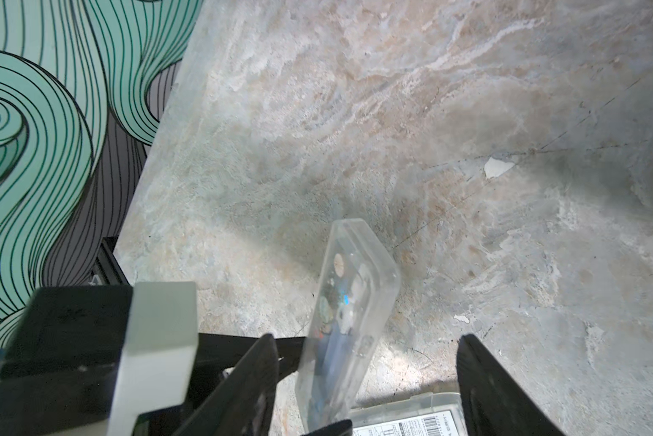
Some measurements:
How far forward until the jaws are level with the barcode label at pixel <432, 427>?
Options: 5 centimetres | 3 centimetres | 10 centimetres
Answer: 5 centimetres
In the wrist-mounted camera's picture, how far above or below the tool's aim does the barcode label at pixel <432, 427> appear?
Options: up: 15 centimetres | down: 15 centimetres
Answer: down: 15 centimetres
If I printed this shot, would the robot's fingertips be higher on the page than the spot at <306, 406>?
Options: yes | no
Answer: yes
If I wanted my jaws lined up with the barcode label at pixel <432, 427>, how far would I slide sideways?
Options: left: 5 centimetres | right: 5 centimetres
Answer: right: 5 centimetres
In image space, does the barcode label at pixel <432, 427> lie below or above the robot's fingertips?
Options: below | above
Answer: below
